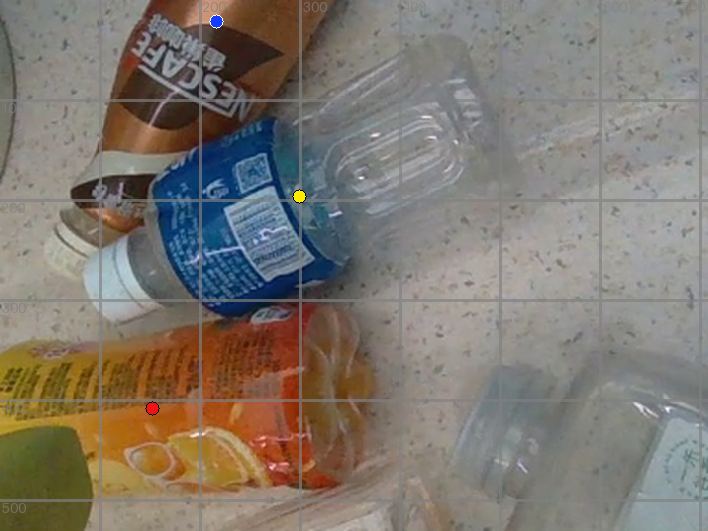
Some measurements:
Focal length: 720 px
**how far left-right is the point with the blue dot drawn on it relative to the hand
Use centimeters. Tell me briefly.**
Estimate: 7.9 cm left.

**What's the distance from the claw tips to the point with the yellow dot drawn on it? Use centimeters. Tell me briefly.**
Looks like 15.2 cm.

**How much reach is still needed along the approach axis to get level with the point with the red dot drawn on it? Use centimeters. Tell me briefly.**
I'd say 10.5 cm.

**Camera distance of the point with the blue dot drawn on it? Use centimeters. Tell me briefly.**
The depth is 26.0 cm.

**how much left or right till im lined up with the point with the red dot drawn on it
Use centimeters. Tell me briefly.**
Looks like 9.0 cm left.

